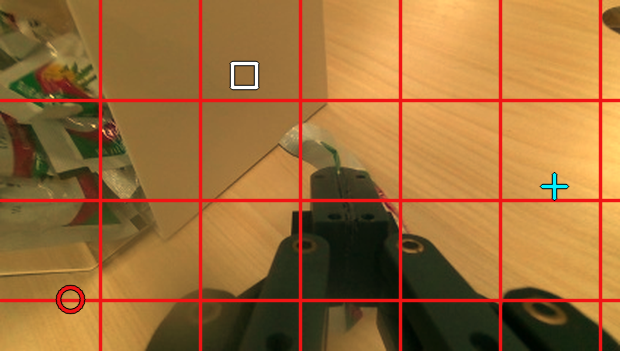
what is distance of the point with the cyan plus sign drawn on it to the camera 0.155 meters
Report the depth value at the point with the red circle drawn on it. 0.146 meters
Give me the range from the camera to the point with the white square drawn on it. 0.142 meters
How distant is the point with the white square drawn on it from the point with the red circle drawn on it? 0.130 meters
